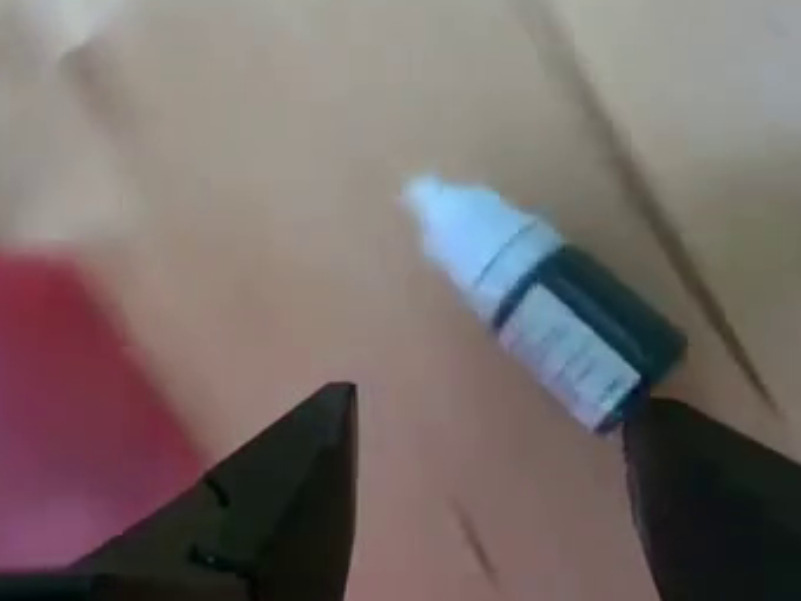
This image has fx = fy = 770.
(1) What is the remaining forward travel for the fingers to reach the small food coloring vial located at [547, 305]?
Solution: 0.2 in
